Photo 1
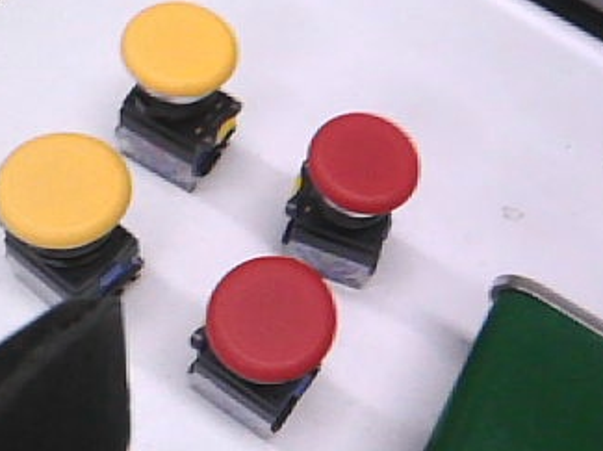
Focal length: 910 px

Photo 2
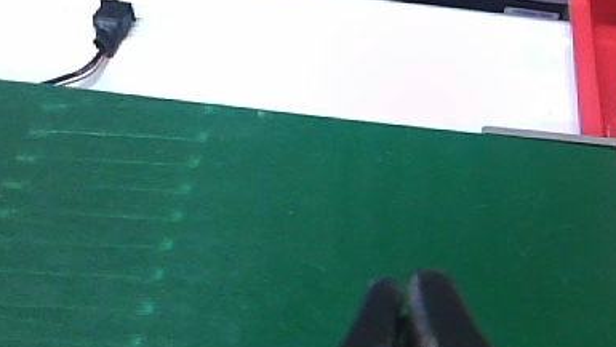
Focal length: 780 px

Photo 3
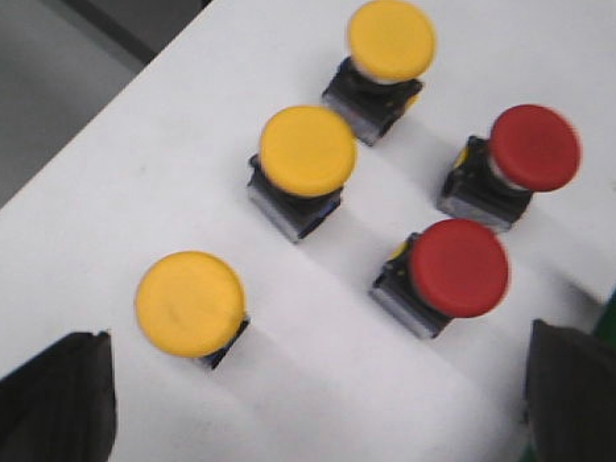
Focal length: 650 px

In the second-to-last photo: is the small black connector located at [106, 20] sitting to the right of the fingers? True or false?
false
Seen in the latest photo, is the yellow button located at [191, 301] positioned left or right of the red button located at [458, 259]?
left
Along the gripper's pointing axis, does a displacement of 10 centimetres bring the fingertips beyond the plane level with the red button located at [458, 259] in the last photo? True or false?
false
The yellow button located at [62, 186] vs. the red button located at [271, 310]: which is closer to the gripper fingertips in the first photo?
the red button
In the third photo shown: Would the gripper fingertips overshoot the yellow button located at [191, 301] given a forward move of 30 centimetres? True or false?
true
